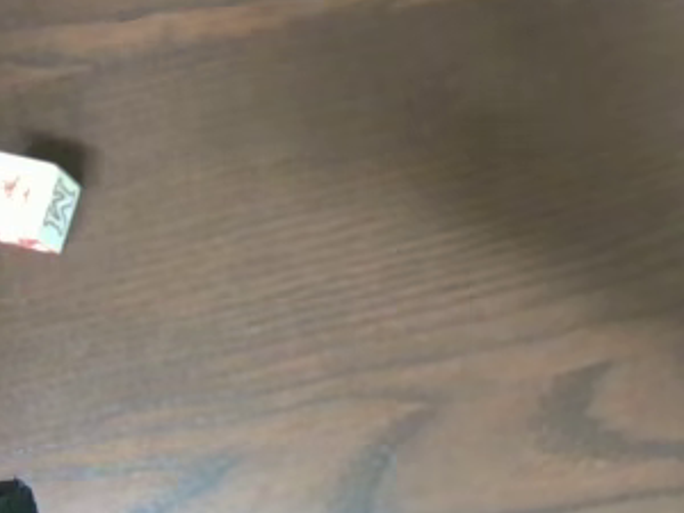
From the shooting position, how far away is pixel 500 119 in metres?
0.33

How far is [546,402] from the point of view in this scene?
1.005 ft

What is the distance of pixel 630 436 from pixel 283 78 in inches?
8.55

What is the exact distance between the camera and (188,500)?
29.7 cm

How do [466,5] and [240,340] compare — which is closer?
[240,340]

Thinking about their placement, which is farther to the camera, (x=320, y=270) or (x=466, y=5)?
(x=466, y=5)

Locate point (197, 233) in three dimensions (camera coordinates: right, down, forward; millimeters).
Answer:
(-61, -10, 321)

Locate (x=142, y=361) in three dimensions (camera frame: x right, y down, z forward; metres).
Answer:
(-0.081, 0.043, 0.309)

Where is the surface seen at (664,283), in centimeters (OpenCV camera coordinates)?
(14.3, 1.2, 31.7)

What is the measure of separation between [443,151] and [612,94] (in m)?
0.09

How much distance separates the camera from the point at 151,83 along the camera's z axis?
33.6cm

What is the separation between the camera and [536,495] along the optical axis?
0.30m

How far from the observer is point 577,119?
1.096 feet

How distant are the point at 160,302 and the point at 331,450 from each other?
3.70 inches

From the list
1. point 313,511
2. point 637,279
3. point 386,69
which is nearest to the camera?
point 313,511

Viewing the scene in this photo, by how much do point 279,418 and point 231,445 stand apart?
0.072 ft

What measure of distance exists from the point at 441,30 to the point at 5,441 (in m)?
0.26

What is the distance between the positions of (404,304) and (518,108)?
105 millimetres

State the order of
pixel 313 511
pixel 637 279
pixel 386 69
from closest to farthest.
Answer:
pixel 313 511 < pixel 637 279 < pixel 386 69

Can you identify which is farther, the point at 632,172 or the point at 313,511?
the point at 632,172

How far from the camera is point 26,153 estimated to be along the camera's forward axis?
1.076 ft

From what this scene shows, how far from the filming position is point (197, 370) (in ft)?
1.01

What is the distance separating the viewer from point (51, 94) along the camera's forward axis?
0.33 m
